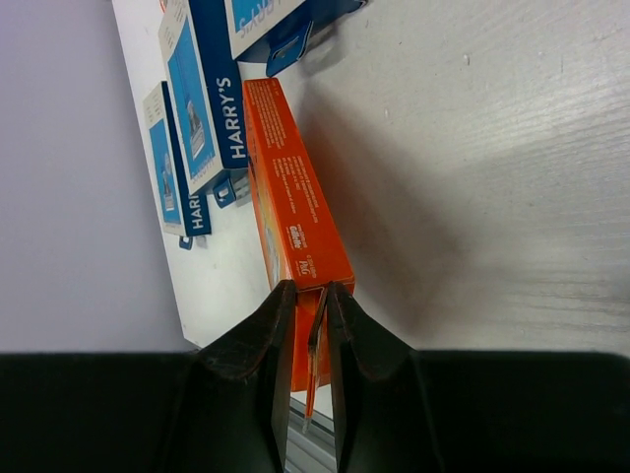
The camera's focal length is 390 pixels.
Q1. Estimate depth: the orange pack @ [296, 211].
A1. 17.5 cm

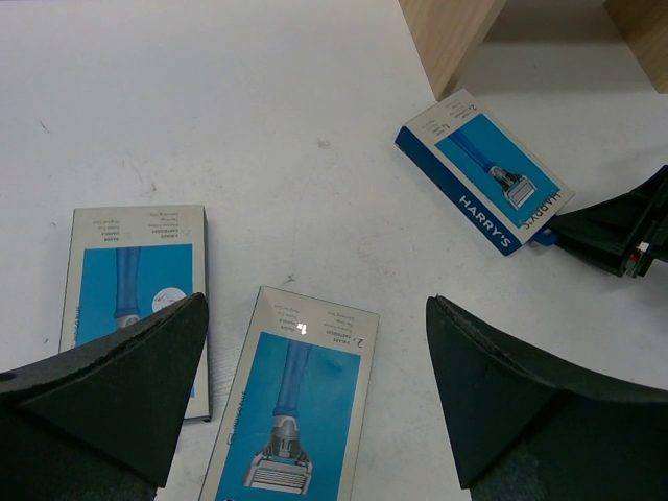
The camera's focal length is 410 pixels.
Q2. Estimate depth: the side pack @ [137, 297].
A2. 34.1 cm

